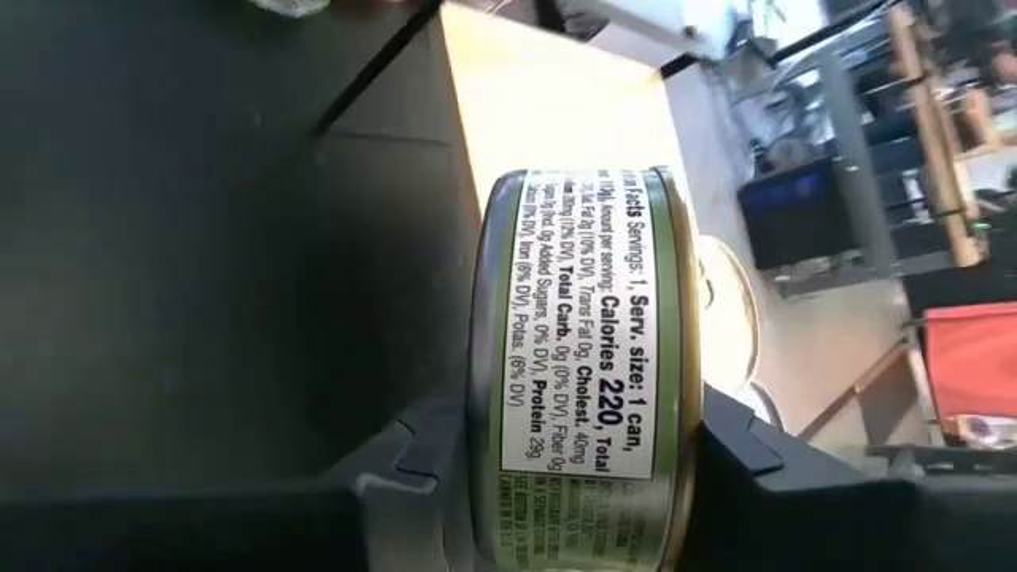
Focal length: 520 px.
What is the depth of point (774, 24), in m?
3.19
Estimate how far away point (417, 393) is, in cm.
36.8
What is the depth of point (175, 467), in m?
0.27
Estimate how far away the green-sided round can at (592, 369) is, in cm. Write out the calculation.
Physical size ~ 3.3 cm
Endpoints: (471, 369), (698, 369)
Size in the image = 698 - 471 = 227 px
Distance = focal length * physical size / size in the image = 520 * 3.3 / 227 = 7.6 cm
